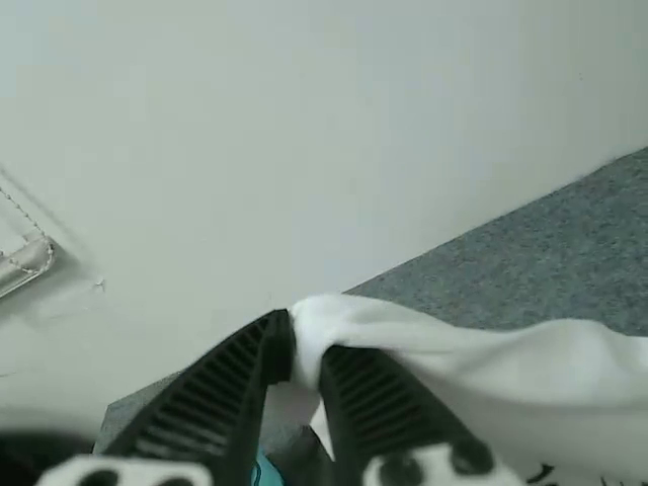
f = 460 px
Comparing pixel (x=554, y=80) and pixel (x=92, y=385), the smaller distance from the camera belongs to pixel (x=554, y=80).
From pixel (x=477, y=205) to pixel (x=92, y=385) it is 622 mm.
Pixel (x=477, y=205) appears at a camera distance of 597 mm.
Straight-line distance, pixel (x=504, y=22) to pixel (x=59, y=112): 479 mm.
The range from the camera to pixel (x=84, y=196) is 537 mm.
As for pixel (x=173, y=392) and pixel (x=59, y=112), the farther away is pixel (x=59, y=112).
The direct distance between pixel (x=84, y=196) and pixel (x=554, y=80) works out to 559 mm.
